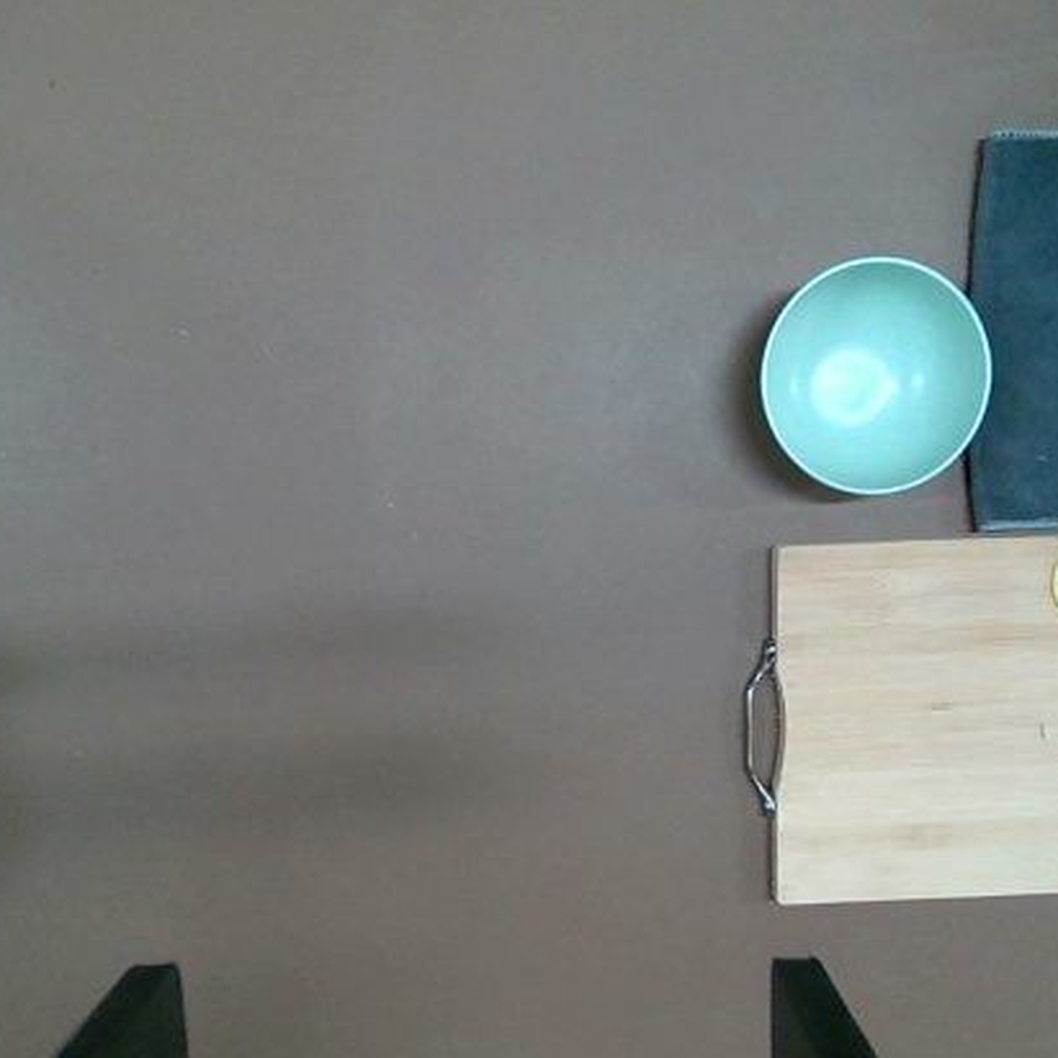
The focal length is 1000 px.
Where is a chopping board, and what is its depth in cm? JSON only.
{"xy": [961, 724], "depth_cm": 63.9}
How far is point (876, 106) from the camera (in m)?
0.59
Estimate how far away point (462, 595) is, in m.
0.63
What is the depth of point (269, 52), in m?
0.58
